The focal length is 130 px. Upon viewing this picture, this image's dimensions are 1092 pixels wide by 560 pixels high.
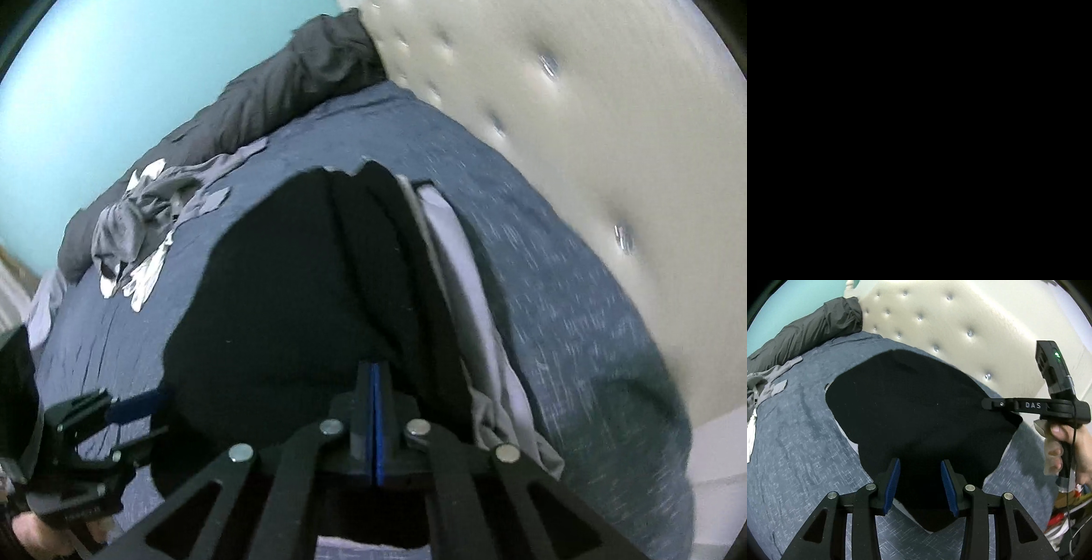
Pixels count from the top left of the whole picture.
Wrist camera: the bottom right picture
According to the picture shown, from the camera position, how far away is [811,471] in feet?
0.55

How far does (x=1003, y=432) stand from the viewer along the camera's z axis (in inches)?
6.74

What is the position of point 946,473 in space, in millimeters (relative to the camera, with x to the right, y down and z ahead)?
(20, 34, 94)

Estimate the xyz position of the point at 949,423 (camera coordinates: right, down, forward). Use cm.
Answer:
(3.6, -0.4, 15.7)

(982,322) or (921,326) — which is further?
(921,326)

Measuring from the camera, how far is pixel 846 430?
0.16 metres

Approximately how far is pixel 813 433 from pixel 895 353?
0.23 metres

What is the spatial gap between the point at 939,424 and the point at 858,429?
100mm

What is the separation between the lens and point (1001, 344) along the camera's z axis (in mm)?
246

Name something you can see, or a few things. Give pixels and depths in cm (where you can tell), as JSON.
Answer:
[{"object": "blue bedspread", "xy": [794, 443]}, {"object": "tufted headboard", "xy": [963, 318], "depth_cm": 26.8}]

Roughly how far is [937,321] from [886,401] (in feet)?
1.16

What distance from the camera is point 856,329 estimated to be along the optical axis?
21.18 inches

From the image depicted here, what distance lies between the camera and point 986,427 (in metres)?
0.17

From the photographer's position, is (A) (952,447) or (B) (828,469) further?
(B) (828,469)

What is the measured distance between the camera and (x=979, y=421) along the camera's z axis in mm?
170

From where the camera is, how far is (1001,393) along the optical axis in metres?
0.33

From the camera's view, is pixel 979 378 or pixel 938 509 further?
pixel 979 378

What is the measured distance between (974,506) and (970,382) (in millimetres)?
206
